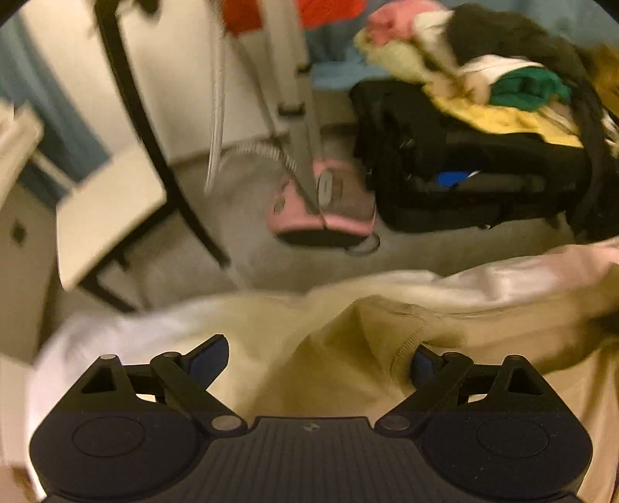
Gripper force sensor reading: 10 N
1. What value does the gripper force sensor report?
The gripper force sensor reports 10 N.
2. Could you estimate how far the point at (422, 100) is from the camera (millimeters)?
543
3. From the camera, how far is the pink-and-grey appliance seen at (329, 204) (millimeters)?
778
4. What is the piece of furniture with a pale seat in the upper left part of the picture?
A chair.
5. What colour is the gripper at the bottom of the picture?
The gripper is black.
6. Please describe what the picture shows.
The picture shows a black gripper above rumpled beige and cream fabric, with a chair, a pink and grey appliance and a pile of clothes on a black suitcase in the background.
